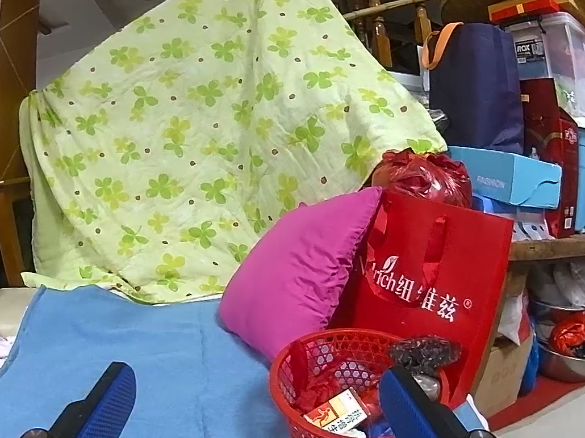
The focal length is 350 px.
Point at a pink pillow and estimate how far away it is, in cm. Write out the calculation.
Pixel: (284, 292)
Endpoints: (247, 344), (361, 190)
Span in pixels = sqrt((361 - 247)^2 + (344 - 190)^2) = 192 px
Physical span ≈ 38.3 cm
Distance = focal length * physical span / span in pixels = 350 * 38.3 / 192 = 69.8 cm
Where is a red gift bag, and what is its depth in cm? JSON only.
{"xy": [430, 269], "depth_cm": 49.7}
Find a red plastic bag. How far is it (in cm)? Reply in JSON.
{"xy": [433, 176], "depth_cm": 60.8}
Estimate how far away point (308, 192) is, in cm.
97.8
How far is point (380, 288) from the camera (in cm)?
60.2
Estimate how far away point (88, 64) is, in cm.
112.5
